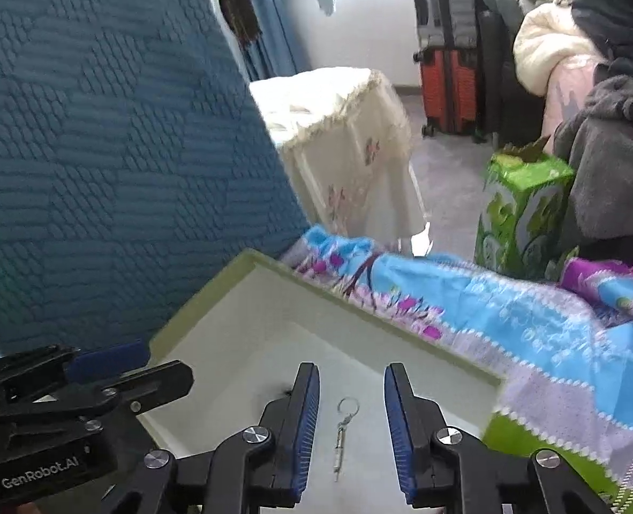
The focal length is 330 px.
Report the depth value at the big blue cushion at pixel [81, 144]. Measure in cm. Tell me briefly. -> Around 20.0 cm.
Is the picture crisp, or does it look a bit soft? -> a bit soft
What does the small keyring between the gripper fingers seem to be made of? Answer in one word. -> metal
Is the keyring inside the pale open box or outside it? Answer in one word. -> inside
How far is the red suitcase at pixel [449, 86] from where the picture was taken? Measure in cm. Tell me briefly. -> Around 120.9 cm.
